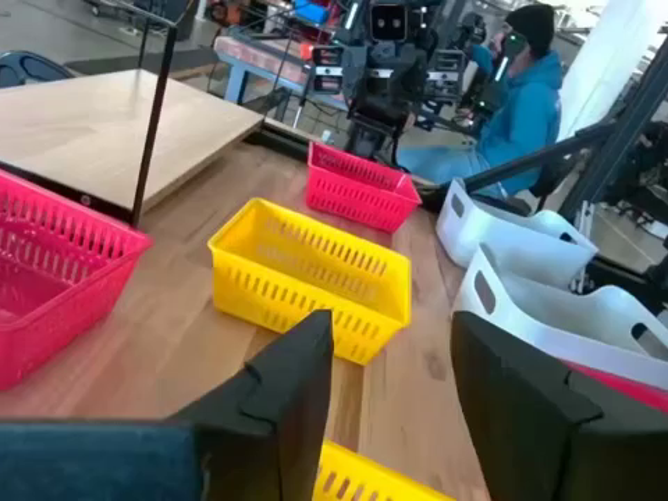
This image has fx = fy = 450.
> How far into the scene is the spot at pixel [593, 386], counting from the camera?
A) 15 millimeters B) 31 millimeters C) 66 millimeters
C
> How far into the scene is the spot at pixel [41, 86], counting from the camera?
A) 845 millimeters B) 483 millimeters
B
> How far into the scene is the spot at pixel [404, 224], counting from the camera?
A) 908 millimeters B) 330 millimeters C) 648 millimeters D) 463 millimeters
C
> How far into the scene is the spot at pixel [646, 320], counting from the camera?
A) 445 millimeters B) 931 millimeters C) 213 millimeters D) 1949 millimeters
A
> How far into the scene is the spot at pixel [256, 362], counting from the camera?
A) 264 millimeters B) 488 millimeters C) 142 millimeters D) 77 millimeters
D
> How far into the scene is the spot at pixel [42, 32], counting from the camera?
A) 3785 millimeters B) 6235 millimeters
A
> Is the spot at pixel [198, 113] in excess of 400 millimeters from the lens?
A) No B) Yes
B
